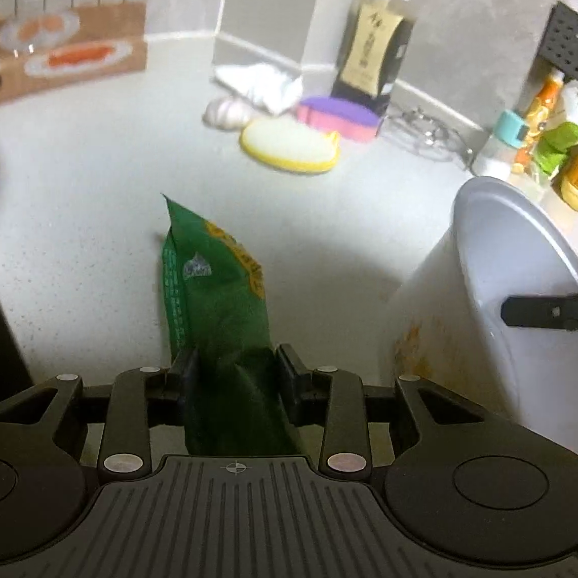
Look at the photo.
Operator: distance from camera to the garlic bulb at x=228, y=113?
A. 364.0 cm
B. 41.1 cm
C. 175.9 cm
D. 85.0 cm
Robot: B
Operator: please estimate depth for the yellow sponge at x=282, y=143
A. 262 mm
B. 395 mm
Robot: B
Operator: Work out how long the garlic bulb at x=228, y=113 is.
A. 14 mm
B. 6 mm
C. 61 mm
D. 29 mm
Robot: C
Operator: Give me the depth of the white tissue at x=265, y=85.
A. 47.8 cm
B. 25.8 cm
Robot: A
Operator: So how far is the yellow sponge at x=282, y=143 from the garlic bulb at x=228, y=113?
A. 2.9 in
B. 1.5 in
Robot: A
